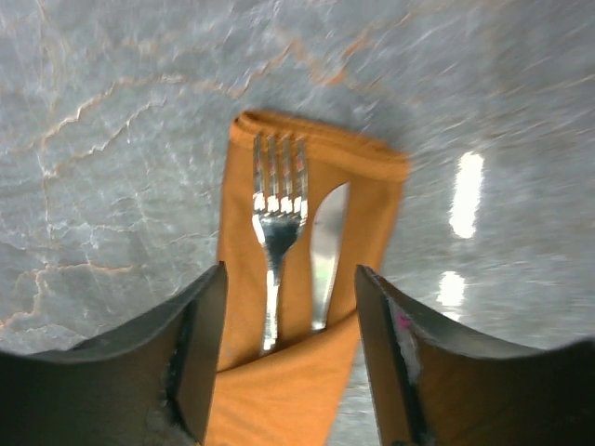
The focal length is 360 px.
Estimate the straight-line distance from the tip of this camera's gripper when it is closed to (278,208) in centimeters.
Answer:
3.8

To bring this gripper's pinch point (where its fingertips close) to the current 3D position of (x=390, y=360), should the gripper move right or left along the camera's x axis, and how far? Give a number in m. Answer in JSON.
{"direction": "right", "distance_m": 0.027}

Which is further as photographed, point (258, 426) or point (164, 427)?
point (258, 426)

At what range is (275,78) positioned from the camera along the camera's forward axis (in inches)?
6.93

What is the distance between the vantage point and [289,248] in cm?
18.3

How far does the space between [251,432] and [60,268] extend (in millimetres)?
167

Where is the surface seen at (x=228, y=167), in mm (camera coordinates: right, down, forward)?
(-32, -27, 173)

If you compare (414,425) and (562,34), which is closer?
(414,425)

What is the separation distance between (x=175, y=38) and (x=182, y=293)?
0.136 m

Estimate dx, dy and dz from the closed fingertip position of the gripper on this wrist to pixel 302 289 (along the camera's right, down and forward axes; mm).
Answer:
(5, 13, 41)

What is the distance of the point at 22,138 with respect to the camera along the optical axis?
0.725 ft

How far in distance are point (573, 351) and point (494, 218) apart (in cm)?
14.9

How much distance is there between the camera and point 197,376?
10.3cm

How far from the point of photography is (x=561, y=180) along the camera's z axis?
0.526 feet

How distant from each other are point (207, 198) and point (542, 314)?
18.4 cm

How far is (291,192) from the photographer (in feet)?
0.561

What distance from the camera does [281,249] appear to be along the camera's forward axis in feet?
0.602

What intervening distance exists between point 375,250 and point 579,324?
0.355 feet

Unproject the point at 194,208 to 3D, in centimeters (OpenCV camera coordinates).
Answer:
(-5.8, -0.9, 20.7)

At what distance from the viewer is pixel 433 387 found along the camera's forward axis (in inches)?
2.65

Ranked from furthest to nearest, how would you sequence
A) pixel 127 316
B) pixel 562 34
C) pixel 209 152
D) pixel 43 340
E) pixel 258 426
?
pixel 43 340 > pixel 127 316 > pixel 258 426 > pixel 209 152 > pixel 562 34

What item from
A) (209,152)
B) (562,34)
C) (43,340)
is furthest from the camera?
(43,340)

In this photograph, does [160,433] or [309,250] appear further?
[309,250]

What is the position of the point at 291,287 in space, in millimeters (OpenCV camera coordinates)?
(-2, 33, 189)

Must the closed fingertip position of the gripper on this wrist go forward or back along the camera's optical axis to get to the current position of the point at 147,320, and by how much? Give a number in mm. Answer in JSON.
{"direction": "back", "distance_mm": 57}

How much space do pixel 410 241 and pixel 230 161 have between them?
9.8cm

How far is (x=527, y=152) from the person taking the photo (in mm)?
160
